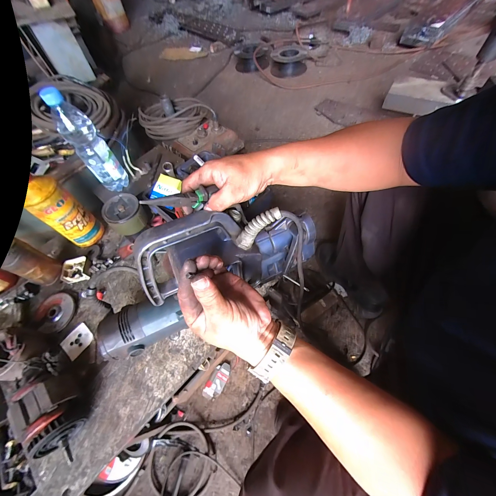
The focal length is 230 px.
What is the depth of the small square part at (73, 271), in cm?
58.2
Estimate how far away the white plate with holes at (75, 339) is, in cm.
50.3
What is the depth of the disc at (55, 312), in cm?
54.0
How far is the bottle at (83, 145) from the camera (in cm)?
53.3
